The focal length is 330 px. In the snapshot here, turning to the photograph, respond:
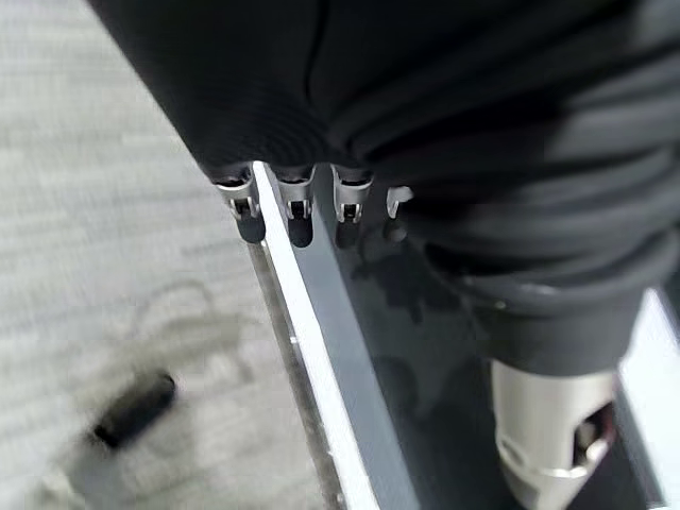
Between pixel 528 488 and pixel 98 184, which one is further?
pixel 98 184

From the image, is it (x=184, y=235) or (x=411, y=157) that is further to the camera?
(x=184, y=235)

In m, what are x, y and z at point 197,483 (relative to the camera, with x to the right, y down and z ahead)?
(-0.238, 0.333, 0.537)

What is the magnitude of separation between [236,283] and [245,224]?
48.0 cm

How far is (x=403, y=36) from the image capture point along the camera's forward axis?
0.047m

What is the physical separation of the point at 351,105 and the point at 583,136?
0.039 m

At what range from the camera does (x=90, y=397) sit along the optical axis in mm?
510

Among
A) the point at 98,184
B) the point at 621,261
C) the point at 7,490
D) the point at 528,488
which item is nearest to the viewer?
the point at 621,261

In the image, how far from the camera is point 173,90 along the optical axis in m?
0.071

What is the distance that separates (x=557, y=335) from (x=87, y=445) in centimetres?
65.5

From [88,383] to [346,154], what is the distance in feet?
2.024

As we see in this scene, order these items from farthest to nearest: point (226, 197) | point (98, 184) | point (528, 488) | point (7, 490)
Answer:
point (98, 184)
point (7, 490)
point (226, 197)
point (528, 488)

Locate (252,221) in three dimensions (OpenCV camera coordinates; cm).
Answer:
(-4.9, -3.0, 17.3)

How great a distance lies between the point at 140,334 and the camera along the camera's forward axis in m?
0.552

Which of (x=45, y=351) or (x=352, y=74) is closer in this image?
(x=352, y=74)

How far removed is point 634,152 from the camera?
44 mm

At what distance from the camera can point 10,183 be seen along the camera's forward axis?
1.731 feet

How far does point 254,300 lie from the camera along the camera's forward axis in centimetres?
63.1

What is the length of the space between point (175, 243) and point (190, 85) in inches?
23.60

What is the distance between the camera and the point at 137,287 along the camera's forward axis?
565 millimetres

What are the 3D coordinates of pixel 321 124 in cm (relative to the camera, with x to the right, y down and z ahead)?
(-0.5, -3.5, 7.5)

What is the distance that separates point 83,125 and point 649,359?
828 mm

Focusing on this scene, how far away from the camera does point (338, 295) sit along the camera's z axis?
0.524 meters
